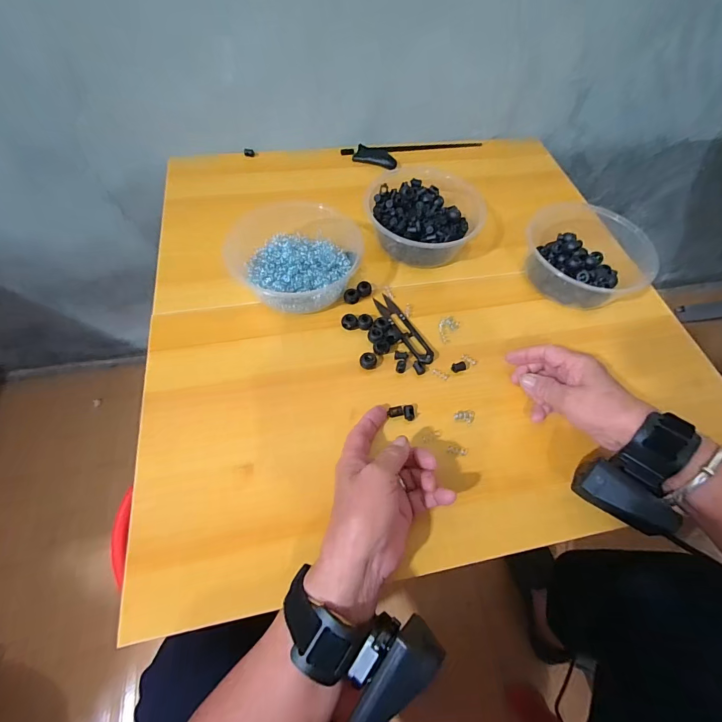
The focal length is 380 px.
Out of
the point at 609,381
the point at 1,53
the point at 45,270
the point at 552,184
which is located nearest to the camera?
the point at 609,381

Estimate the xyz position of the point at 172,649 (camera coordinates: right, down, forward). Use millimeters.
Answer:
(-159, 244, 319)

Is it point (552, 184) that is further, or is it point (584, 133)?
point (584, 133)

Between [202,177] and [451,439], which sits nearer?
[451,439]

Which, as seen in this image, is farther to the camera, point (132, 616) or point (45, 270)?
point (45, 270)

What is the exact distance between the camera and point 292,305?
40.1 centimetres

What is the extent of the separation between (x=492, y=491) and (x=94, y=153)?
2.161 ft

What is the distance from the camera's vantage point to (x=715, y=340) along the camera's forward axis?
35.93 inches

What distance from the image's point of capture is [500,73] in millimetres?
524

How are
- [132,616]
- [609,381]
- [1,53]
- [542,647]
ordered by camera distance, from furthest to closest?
[542,647] → [1,53] → [609,381] → [132,616]

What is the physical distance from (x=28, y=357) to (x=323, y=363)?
2.662ft

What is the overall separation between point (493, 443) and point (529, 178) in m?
0.427

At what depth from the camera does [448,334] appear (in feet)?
1.333

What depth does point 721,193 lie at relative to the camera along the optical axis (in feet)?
2.555

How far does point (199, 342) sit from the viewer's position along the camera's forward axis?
1.252 ft

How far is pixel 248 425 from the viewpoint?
1.127 feet

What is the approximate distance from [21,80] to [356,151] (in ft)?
1.339

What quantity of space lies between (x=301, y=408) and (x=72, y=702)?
0.669 meters

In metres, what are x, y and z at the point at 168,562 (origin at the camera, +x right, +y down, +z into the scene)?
(-0.144, 0.152, 0.285)

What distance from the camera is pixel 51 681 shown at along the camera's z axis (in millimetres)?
597

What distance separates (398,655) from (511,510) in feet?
0.486

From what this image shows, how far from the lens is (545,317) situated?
42.1 cm

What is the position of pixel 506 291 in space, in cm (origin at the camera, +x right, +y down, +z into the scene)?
(17.5, -8.3, 44.6)
